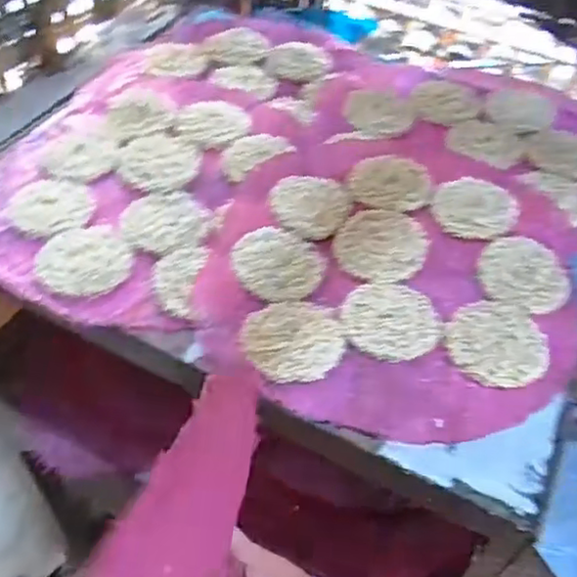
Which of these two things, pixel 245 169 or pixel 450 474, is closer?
pixel 450 474

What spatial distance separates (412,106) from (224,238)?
12.04 inches

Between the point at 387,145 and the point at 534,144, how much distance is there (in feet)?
0.527

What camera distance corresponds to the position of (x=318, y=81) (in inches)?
30.73

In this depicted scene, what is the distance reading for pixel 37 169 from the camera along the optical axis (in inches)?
25.41

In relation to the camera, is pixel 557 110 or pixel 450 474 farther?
pixel 557 110

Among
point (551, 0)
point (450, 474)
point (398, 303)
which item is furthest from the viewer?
point (551, 0)

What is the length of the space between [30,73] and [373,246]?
0.602 metres

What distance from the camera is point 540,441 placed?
18.64 inches

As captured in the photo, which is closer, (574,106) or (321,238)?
(321,238)

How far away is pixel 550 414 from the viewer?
49.1 cm

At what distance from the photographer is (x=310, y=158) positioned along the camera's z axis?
66.7cm

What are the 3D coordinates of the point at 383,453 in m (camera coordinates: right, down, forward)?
(0.068, 0.117, 0.462)

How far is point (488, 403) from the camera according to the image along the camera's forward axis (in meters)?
0.498

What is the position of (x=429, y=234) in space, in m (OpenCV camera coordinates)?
(0.131, -0.050, 0.605)

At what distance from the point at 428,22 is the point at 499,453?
2.977 ft

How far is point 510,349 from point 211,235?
270 mm

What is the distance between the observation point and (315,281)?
0.564 metres

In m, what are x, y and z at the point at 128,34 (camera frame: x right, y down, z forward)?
(-0.250, -0.397, 1.017)

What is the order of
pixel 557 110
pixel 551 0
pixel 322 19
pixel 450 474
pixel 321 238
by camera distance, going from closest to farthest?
pixel 450 474
pixel 321 238
pixel 557 110
pixel 551 0
pixel 322 19

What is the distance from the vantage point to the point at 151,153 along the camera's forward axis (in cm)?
65.9

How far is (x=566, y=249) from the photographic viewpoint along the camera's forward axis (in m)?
0.624

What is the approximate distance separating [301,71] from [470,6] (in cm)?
55.7
